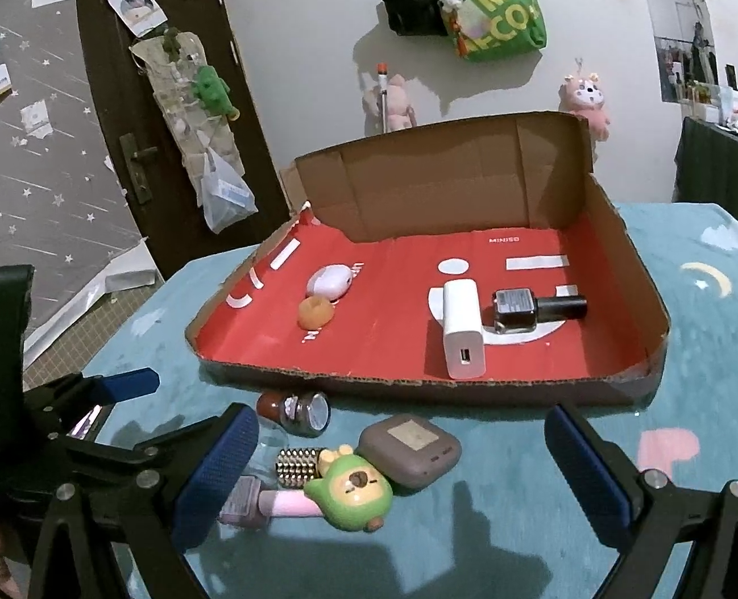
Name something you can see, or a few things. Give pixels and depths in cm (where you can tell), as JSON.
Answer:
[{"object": "white charger", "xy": [460, 328], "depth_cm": 21.0}, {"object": "brown case", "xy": [409, 446], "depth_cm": 17.3}, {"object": "pink case", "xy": [332, 280], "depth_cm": 36.1}, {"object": "green toy", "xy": [351, 495], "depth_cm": 15.7}, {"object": "orange ring", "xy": [315, 312]}, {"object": "dark nail polish bottle", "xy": [535, 310], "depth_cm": 24.0}]

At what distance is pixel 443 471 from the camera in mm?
169

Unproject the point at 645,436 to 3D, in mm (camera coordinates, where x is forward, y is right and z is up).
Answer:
(147, 162, -82)

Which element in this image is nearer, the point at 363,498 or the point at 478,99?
the point at 363,498

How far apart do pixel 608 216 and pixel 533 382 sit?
17.2 cm

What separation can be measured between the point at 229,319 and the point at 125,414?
17.6 cm

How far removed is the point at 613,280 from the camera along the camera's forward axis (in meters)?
0.225

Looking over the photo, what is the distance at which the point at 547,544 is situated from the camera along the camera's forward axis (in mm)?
125

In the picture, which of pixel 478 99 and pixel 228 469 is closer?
pixel 228 469

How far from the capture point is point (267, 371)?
0.243 m

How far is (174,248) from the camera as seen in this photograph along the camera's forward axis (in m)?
1.115

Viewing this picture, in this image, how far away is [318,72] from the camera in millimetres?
1255

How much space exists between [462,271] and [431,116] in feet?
3.702

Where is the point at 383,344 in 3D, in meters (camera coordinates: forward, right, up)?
(0.286, 0.012, -0.037)

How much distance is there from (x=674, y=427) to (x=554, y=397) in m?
0.089

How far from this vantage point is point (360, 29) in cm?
108.2

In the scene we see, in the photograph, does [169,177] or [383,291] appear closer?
[383,291]

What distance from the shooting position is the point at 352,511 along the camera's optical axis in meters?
0.152
